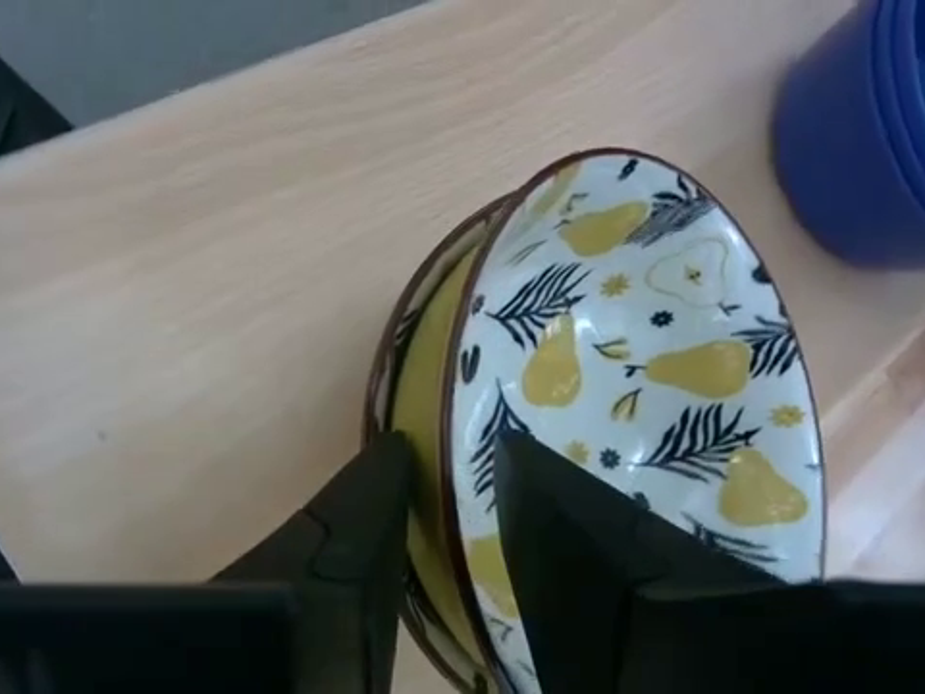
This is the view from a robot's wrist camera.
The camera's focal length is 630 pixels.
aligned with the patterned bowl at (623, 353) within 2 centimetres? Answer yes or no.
no
